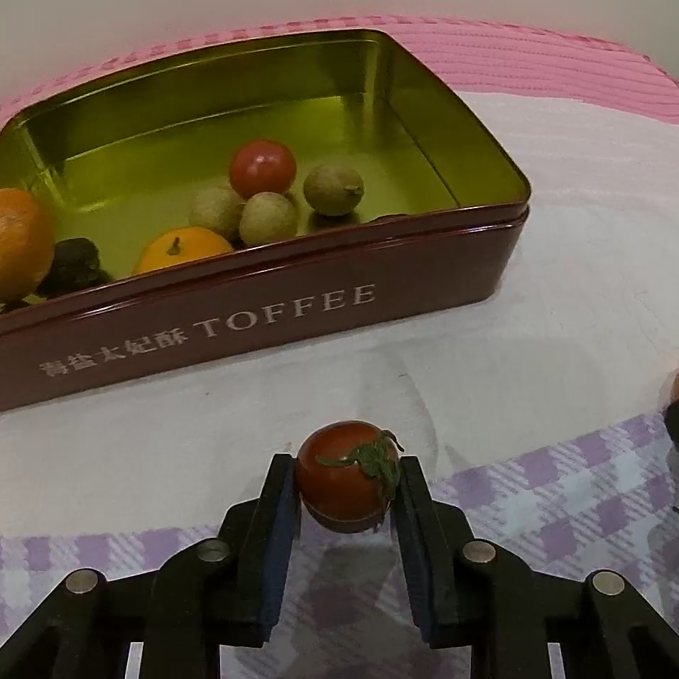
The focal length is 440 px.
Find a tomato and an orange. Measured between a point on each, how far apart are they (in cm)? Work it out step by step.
Tomato: at (346, 474), depth ≈ 10.3 cm
Orange: at (7, 239), depth ≈ 10.9 cm
Gap across the image ≈ 13.0 cm
Depth gap = 10.9 − 10.3 = 0.6 cm
Distance = √(gap across the image² + depth gap²) = √(13.0² + 0.6²) = 13.0 cm
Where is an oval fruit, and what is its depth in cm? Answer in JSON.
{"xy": [189, 243], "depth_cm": 13.8}
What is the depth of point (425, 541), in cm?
8.2
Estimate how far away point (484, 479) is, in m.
0.134
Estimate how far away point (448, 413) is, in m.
0.145
